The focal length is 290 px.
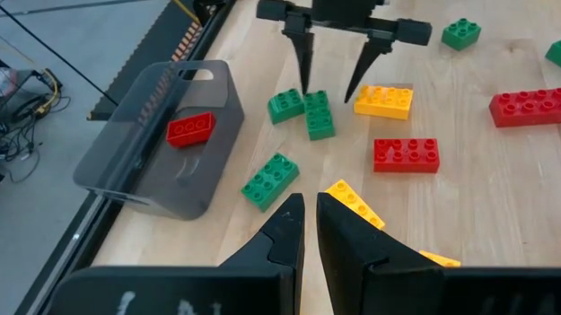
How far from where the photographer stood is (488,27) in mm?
395

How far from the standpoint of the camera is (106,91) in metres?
2.13

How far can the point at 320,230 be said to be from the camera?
9.6 centimetres

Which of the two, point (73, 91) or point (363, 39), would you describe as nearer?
point (363, 39)

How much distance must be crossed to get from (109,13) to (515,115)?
3538mm

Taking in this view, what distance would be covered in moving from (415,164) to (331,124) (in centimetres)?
10.4

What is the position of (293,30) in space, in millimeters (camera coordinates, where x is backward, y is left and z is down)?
(-310, -14, -136)

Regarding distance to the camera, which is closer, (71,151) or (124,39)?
(71,151)

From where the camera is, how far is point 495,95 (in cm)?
31.4

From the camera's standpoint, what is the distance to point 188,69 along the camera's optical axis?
0.40 metres

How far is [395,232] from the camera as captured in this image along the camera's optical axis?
27.9 cm

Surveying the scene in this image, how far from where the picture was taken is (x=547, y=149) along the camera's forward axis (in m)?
0.28

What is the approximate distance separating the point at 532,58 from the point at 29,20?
14.808 feet

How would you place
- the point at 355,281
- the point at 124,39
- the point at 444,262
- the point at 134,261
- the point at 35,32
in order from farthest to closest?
1. the point at 35,32
2. the point at 124,39
3. the point at 134,261
4. the point at 444,262
5. the point at 355,281

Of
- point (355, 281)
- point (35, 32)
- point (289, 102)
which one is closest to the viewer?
point (355, 281)

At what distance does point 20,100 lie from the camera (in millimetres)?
2144

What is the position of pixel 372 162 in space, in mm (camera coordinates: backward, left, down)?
(-327, -103, 6)

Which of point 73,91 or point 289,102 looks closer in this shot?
point 289,102

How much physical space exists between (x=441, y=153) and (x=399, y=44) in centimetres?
19.2

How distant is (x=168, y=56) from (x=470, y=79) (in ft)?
7.27

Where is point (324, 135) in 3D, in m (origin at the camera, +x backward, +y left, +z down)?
(-0.356, -0.054, -0.027)

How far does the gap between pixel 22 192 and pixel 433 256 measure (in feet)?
7.30

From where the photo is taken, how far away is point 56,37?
9.387ft
